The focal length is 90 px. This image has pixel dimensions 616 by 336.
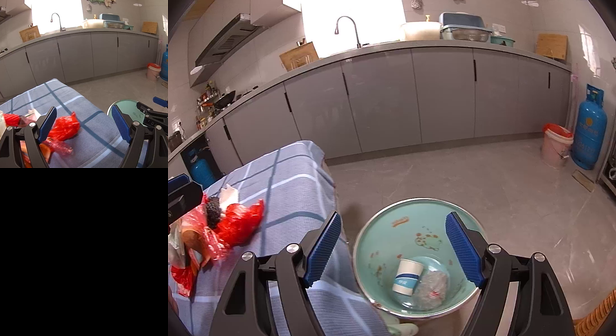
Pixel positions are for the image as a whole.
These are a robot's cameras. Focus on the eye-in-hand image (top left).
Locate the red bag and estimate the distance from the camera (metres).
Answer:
[64,127], 0.180 metres

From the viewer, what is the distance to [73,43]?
98.6cm

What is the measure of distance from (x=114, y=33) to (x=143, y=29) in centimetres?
127.9

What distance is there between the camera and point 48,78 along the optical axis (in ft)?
3.713

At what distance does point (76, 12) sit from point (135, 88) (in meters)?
1.621

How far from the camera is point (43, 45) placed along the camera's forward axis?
903 millimetres

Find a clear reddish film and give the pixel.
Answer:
[57,146]

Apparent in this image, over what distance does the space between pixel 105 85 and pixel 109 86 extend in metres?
0.053

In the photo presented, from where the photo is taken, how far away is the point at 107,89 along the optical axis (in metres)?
1.140

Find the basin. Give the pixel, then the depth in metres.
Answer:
(126, 105), 0.423 metres

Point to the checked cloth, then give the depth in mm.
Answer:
(91,139), 179 mm

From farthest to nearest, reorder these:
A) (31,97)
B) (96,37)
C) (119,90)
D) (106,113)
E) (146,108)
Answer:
(119,90)
(96,37)
(106,113)
(31,97)
(146,108)

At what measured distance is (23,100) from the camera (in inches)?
12.80

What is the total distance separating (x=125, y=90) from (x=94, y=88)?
436 millimetres

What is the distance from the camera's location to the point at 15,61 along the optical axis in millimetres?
876

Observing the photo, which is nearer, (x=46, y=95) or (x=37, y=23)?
(x=46, y=95)

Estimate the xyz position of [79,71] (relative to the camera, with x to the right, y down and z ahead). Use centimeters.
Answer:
(-6.7, -17.1, 120.1)

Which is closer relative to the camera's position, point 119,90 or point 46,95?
point 46,95

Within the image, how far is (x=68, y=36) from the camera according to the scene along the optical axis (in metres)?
0.925

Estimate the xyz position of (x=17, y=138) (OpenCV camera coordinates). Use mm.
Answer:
(-67, 56, 56)

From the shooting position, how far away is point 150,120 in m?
0.111
